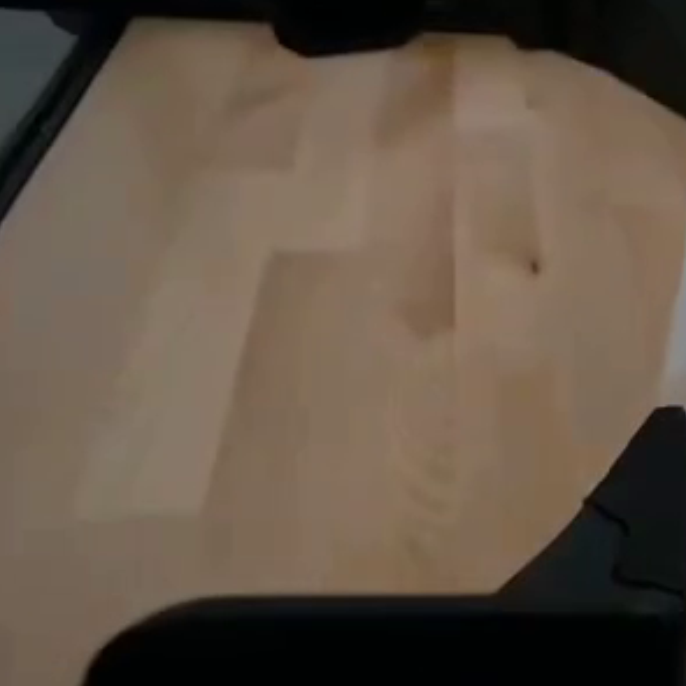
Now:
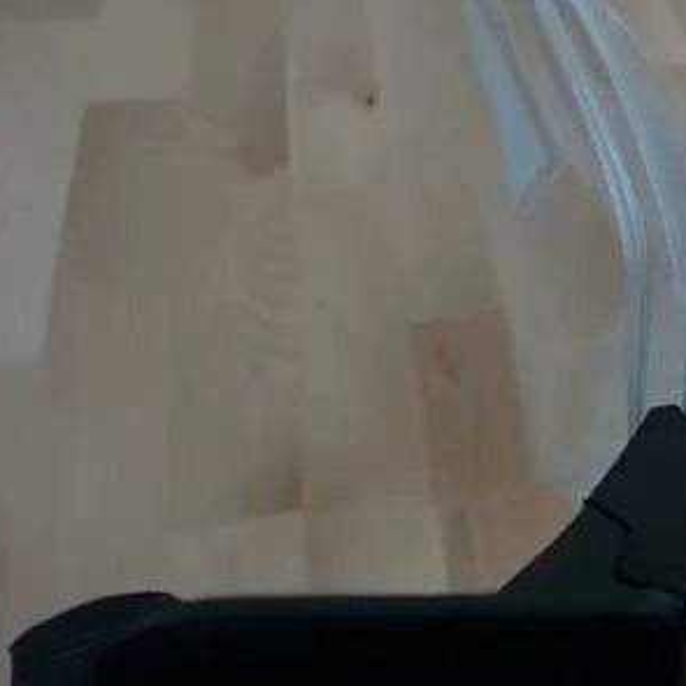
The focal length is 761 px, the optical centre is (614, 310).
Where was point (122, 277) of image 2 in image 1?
[286, 436]
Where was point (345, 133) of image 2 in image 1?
[508, 300]
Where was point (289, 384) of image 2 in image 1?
[446, 570]
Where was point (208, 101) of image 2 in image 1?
[379, 259]
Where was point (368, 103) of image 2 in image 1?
[532, 270]
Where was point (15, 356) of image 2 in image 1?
[177, 514]
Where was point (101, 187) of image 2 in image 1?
[274, 339]
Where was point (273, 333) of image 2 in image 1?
[431, 510]
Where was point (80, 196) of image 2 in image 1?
[254, 348]
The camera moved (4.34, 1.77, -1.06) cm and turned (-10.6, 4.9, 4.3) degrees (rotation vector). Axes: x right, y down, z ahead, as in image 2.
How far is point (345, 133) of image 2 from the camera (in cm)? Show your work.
Match in image 1: (508, 300)
Lens distortion: small
With the camera's turn undone = (508, 300) rotated by (10.6, -4.9, -4.3) degrees = (432, 167)
Disparity in x = 432 - 345 = 87 px
Pixels from centre = 432 - 614 = -182 px
Depth = (focal length * move right - pixels from centre * move ahead) / disparity = (761 * 4.34 - (-182) * (-1.06)) / 87 = (3302.74 - 192.92) / 87 = 3109.82 / 87 = 35.7 cm
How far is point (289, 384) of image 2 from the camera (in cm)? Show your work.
Match in image 1: (446, 570)
Lens distortion: small
With the camera's turn undone = (446, 570) rotated by (10.6, -4.9, -4.3) degrees = (400, 438)
Disparity in x = 400 - 289 = 111 px
Pixels from centre = 400 - 614 = -214 px
Depth = (focal length * move right - pixels from centre * move ahead) / disparity = (761 * 4.34 - (-214) * (-1.06)) / 111 = (3302.74 - 226.84) / 111 = 3075.9 / 111 = 27.7 cm
